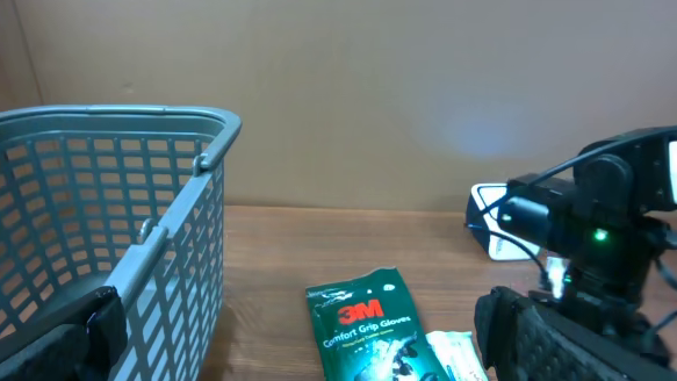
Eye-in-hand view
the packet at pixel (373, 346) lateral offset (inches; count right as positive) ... 3
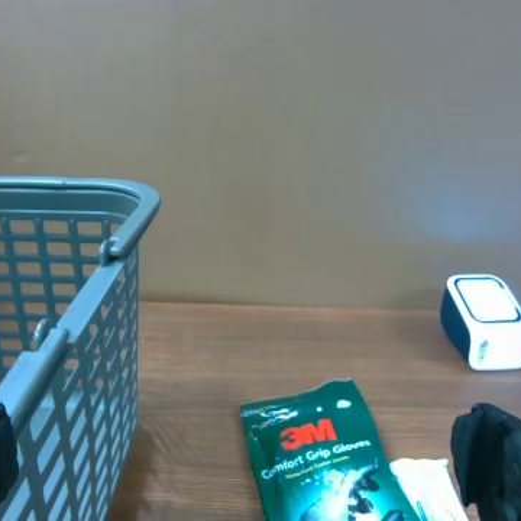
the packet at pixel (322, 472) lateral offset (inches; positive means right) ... 3
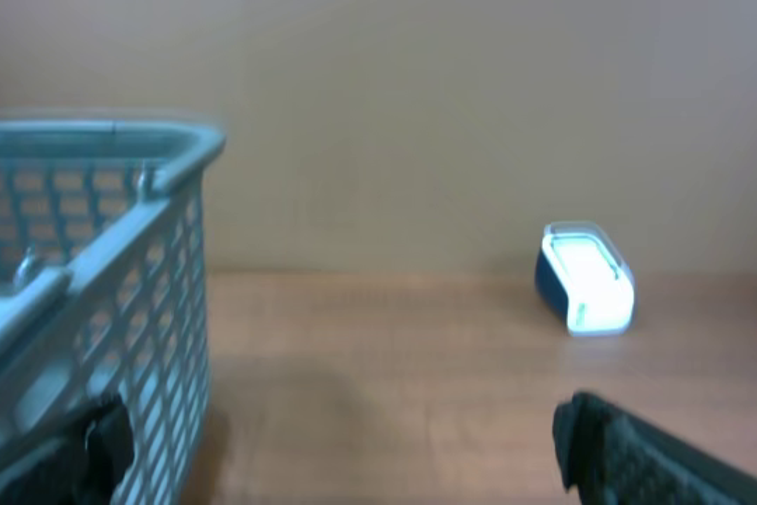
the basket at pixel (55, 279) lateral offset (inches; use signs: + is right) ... -4
